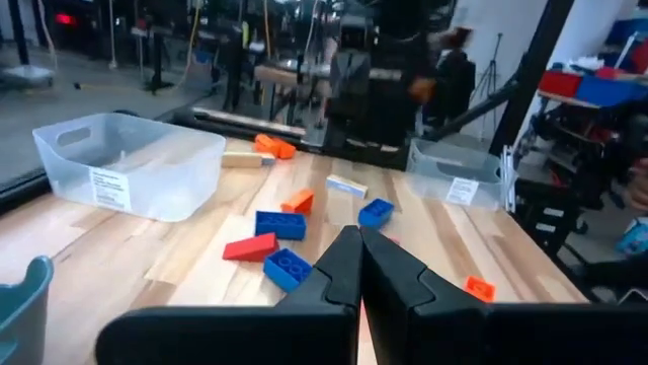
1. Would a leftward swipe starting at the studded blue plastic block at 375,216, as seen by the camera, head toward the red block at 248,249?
yes
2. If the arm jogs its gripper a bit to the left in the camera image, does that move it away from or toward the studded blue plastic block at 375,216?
away from
